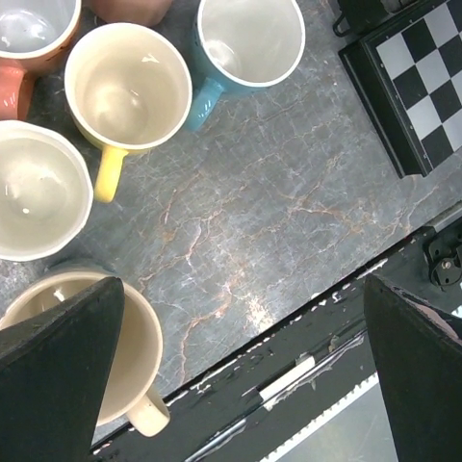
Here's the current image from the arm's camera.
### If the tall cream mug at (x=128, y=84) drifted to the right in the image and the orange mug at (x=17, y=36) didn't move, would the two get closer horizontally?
no

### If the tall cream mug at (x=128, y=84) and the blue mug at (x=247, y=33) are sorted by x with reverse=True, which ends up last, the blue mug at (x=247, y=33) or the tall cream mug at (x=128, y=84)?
the tall cream mug

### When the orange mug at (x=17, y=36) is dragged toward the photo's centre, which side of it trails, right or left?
left

